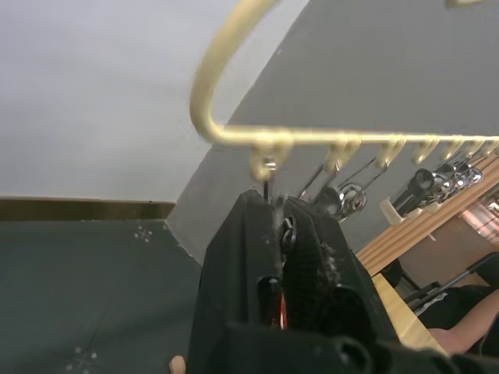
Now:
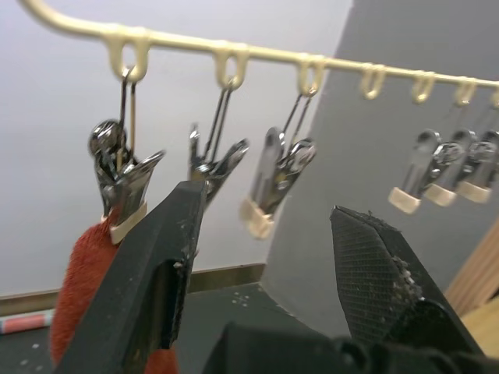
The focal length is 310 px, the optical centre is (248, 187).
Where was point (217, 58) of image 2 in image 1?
moved
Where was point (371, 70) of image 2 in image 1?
moved
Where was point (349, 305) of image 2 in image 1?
on the gripper
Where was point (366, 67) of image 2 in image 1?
moved
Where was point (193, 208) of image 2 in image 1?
on the gripper
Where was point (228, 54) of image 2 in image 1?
moved
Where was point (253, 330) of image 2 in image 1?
on the gripper
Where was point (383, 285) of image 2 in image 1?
on the gripper
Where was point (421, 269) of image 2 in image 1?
on the gripper
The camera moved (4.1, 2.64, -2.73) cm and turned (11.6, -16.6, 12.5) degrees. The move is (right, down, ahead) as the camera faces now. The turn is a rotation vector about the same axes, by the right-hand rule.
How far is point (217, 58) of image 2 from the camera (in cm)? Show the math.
Match in image 1: it moved, so can't triangulate
Depth ≈ 16.0 cm
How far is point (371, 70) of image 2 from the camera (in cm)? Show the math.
Match in image 1: it moved, so can't triangulate
Depth ≈ 18.8 cm
